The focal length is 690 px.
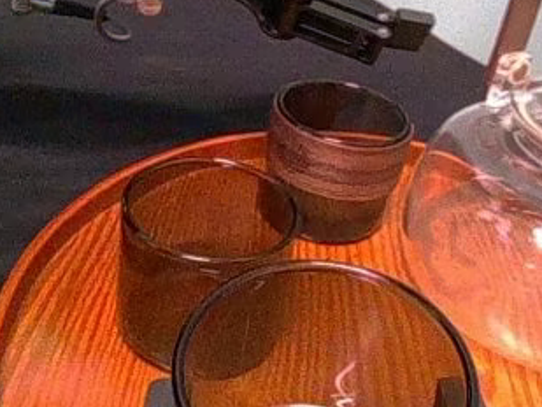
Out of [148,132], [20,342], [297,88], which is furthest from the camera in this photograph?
[148,132]

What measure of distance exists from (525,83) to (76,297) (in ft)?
0.696

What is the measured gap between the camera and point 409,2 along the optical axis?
0.672m

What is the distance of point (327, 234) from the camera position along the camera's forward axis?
34.0 cm

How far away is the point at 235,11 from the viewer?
2.031ft

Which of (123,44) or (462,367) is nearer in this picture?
(462,367)

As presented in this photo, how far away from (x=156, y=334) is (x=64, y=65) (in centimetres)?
28.5

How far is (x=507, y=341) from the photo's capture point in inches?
10.97

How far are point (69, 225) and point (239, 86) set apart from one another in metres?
0.210

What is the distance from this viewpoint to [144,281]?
0.246 meters

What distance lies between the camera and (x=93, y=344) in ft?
0.883

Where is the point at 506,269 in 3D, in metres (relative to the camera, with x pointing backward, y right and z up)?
(-0.268, 0.092, -0.026)

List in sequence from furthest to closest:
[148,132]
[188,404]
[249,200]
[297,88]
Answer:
[148,132] → [297,88] → [249,200] → [188,404]

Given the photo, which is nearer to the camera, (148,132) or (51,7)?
(51,7)

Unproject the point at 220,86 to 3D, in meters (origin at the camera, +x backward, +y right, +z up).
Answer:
(-0.483, -0.035, 0.082)

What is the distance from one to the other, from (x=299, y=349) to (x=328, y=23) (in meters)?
0.164

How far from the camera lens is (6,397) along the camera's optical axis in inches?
9.54

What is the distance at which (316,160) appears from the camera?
31.7 cm

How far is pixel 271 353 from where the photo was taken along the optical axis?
0.194 meters

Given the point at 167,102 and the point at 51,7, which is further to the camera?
the point at 167,102

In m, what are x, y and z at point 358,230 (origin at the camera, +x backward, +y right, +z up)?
(-0.342, 0.044, -0.013)

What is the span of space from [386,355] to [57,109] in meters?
0.305

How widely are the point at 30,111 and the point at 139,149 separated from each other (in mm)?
77
